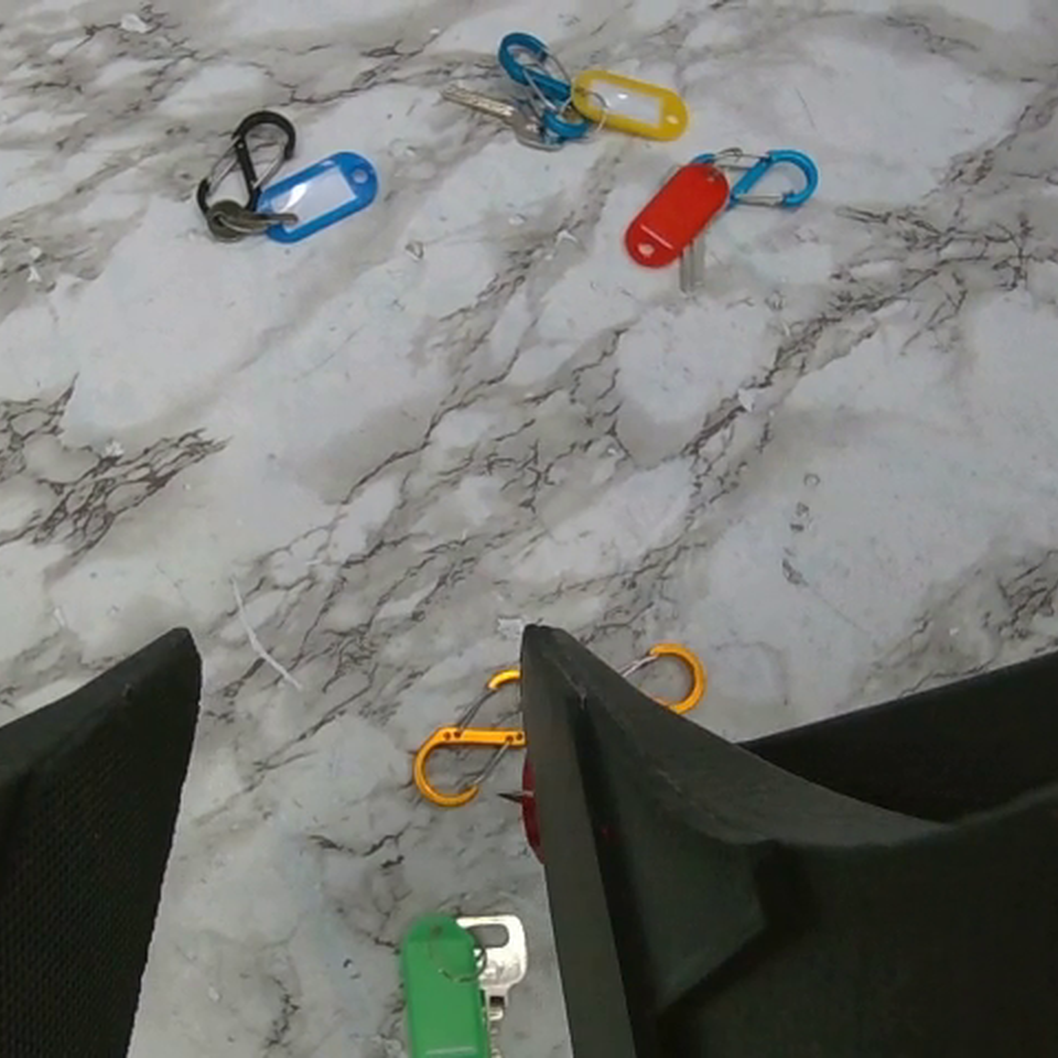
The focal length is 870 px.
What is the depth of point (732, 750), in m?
0.091
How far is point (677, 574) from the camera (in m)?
0.293
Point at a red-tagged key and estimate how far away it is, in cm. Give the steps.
Pixel: (691, 199)
Edges: (654, 195), (698, 233)
Apparent size = sqrt((698 - 654)^2 + (233 - 195)^2) = 58 px
Actual size: about 2.2 cm
Depth = focal length * actual size / apparent size = 870 * 2.2 / 58 = 33.0 cm
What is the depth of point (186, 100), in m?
0.334
